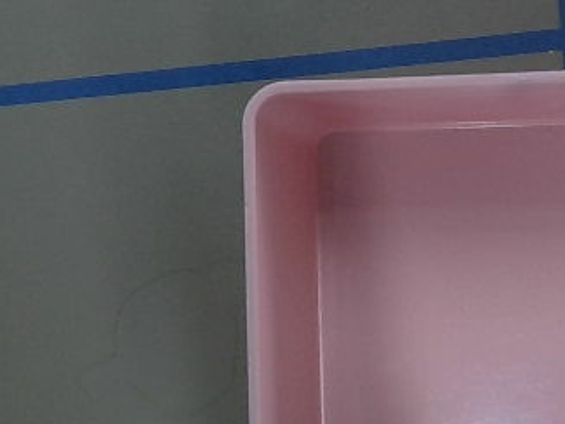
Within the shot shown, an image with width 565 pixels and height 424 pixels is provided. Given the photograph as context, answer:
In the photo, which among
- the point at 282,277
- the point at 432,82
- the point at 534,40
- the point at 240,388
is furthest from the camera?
the point at 240,388

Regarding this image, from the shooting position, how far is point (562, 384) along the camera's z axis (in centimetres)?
36.8

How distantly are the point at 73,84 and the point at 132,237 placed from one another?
3.23 inches

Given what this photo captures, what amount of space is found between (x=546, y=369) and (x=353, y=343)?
0.297 ft

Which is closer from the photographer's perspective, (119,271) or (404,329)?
(404,329)

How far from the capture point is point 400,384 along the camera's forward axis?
15.04 inches

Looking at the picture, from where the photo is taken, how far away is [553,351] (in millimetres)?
368

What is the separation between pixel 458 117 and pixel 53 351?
23.1 centimetres

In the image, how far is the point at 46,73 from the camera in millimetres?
410

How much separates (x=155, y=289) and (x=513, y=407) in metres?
0.180

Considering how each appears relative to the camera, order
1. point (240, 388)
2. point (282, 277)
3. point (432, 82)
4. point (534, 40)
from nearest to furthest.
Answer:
point (432, 82), point (282, 277), point (534, 40), point (240, 388)

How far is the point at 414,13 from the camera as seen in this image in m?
0.376

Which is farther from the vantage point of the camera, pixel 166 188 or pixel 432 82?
pixel 166 188

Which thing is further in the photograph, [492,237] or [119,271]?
[119,271]

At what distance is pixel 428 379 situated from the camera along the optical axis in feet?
1.245

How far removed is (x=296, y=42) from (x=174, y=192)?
94mm

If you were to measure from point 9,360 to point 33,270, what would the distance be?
0.047 metres

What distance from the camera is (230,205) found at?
396 mm

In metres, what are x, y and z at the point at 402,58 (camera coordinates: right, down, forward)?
(0.057, -0.074, 0.378)

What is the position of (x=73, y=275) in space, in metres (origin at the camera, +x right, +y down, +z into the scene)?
(-0.103, 0.031, 0.412)

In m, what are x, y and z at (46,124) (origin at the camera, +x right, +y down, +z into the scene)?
(-0.118, -0.044, 0.411)

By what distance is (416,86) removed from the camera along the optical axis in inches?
10.89

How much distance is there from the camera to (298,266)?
0.351 metres
